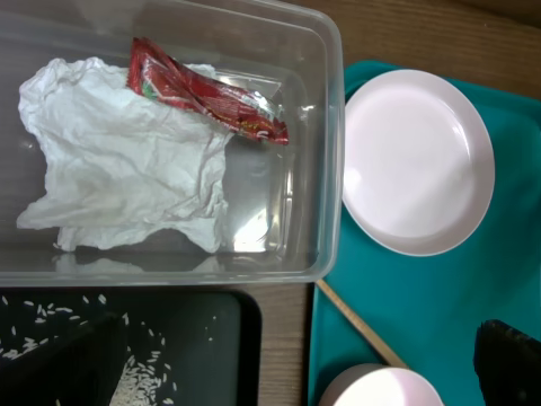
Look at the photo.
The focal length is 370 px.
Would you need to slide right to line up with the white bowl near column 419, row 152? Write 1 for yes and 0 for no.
1
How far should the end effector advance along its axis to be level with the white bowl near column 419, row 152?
About 30.1cm.
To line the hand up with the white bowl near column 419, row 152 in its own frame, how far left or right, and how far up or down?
Right: 12.4cm, down: 4.9cm.
